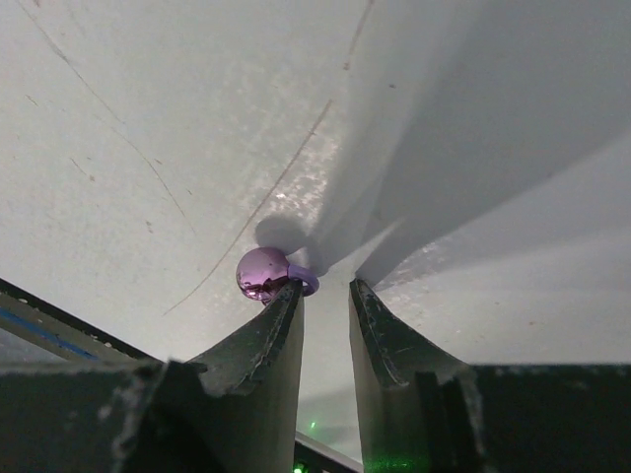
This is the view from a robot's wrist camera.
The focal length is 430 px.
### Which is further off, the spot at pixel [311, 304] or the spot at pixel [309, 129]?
the spot at pixel [311, 304]

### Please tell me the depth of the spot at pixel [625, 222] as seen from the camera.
about 0.091m

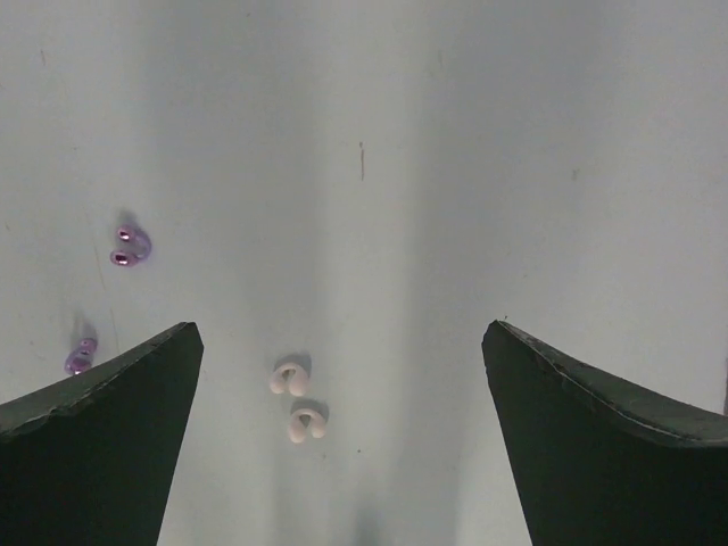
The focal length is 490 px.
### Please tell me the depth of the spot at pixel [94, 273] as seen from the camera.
about 0.353m

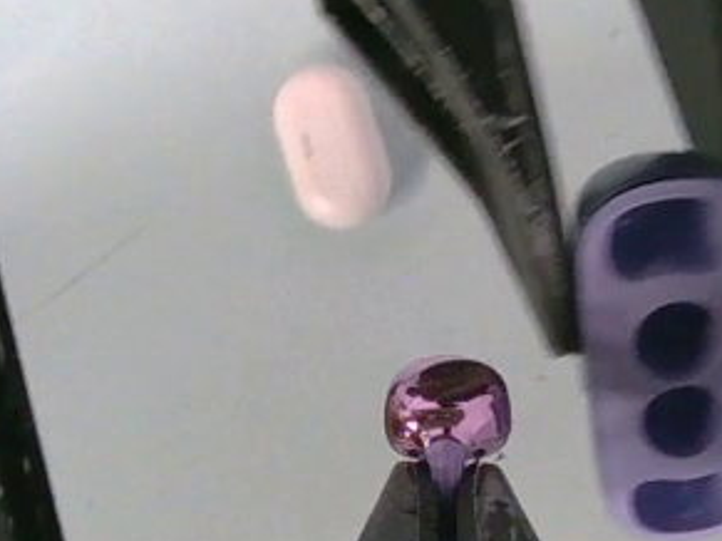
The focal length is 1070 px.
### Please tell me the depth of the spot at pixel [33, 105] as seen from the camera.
about 0.491m

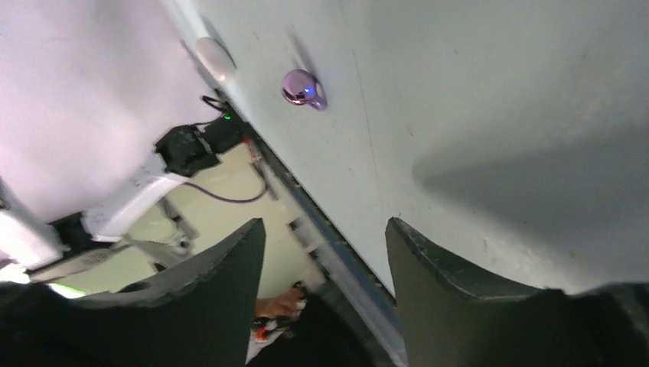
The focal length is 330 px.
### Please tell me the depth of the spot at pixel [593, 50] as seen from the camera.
about 0.053m

